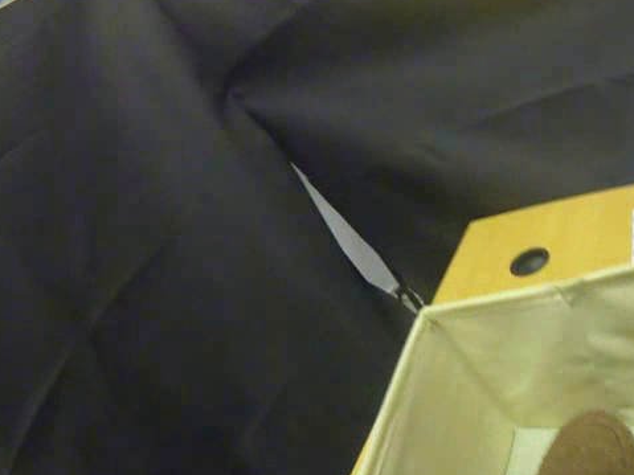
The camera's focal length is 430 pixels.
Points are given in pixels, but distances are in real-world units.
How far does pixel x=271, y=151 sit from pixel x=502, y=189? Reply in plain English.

About 0.395m.

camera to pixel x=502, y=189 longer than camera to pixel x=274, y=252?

no

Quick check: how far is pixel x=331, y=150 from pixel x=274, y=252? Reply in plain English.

Roughly 0.214m.

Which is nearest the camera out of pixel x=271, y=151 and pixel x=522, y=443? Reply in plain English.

Pretty sure it's pixel x=522, y=443.

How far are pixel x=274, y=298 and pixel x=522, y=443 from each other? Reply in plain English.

Just about 0.498m.

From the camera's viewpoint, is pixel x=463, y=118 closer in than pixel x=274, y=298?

yes

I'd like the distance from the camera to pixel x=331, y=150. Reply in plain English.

I'd estimate 0.718m.

